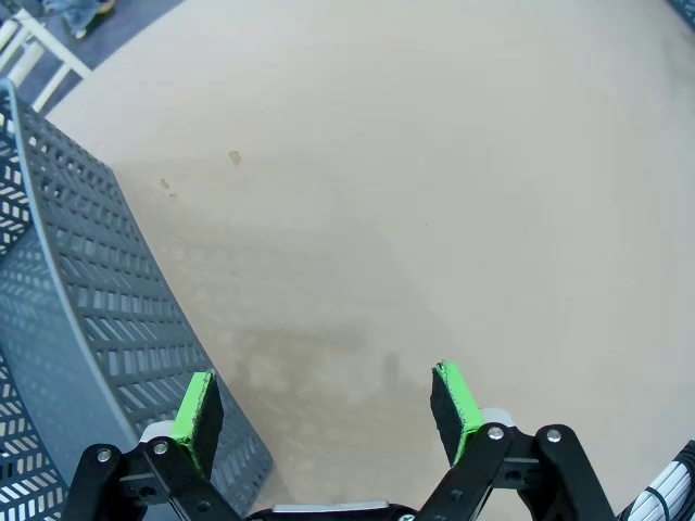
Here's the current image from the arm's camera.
Prompt: Camera-to-pixel (606, 64) range? Measure in centimeters. Tell me briefly.
Response: About 25.4 cm.

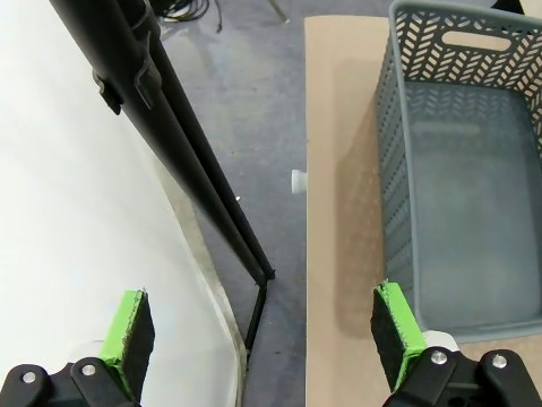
Prompt: Camera-to-grey basket at (489, 166) range? Measure in centimeters. Tell me briefly.
Response: About 41.4 cm.

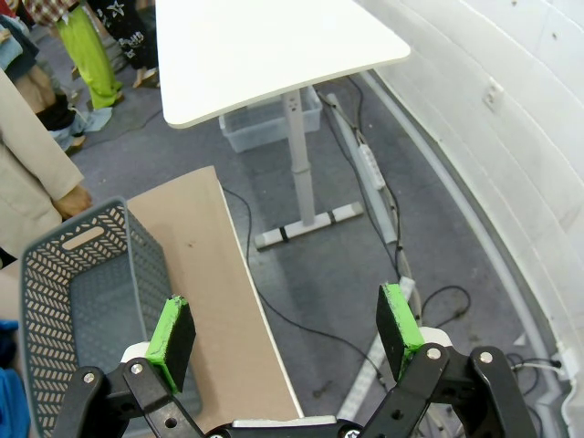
Prompt: Camera-to-white table at (265, 46) range? Measure in centimeters. Tell me briefly.
Response: About 81.3 cm.

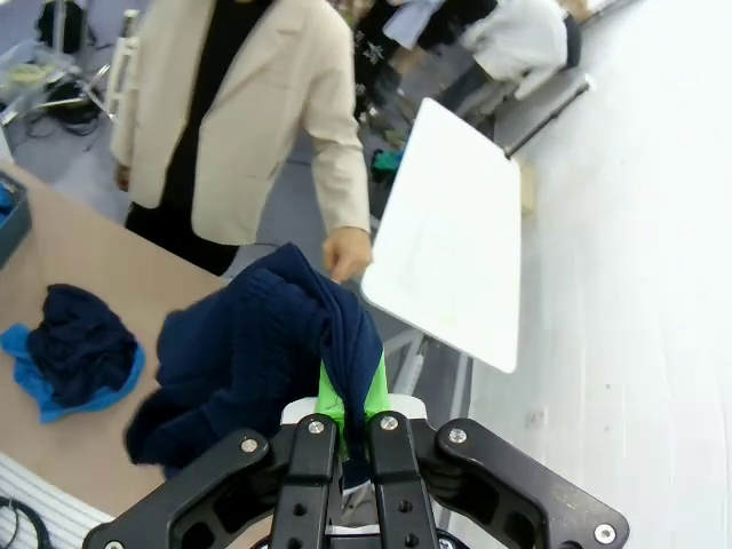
Prompt: Camera-to-pixel (271, 223) range? Measure in centimeters. Tell me briefly.
Response: About 218.7 cm.

